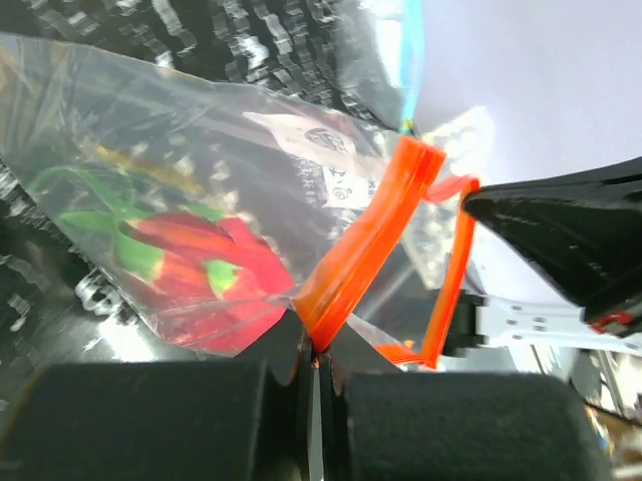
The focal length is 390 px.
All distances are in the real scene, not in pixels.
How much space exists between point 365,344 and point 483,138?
68.3cm

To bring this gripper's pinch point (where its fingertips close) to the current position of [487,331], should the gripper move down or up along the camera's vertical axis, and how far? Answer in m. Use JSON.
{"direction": "down", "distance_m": 0.089}

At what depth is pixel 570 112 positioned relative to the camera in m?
0.580

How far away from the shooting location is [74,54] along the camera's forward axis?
36.7 centimetres

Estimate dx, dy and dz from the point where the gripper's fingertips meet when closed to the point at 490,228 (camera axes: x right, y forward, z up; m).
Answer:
(0.098, 0.074, 0.028)

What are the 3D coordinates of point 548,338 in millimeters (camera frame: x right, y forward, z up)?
(262, 449, -109)

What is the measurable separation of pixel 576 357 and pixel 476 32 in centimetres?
98.1

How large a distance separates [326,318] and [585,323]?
0.528 ft

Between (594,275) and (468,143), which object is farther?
(468,143)

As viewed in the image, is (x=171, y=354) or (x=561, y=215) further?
(x=171, y=354)

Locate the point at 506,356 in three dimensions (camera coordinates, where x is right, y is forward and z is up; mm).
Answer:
(384, 814, -235)

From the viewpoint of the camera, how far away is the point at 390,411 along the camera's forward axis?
3.3 centimetres

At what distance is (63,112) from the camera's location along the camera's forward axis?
357 mm

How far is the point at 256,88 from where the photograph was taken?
0.492m

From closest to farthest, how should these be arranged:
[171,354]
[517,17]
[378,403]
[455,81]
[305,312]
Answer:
[378,403]
[305,312]
[171,354]
[517,17]
[455,81]

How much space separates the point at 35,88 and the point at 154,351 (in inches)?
10.44

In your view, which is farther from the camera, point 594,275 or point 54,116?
point 54,116

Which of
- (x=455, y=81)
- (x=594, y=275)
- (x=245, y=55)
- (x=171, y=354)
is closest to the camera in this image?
(x=594, y=275)

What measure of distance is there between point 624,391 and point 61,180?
1.600 m

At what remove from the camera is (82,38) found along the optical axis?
1.222 ft

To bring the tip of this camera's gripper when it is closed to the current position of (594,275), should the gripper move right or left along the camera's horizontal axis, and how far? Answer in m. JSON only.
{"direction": "right", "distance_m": 0.140}

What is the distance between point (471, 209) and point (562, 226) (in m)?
0.046

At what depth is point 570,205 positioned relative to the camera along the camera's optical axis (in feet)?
0.605

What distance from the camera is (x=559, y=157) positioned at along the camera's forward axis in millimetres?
621

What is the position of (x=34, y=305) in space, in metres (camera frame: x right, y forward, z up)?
(-0.246, 0.330, -0.052)

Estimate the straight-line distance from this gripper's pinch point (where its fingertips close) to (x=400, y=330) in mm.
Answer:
492

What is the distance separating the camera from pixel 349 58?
0.591 metres
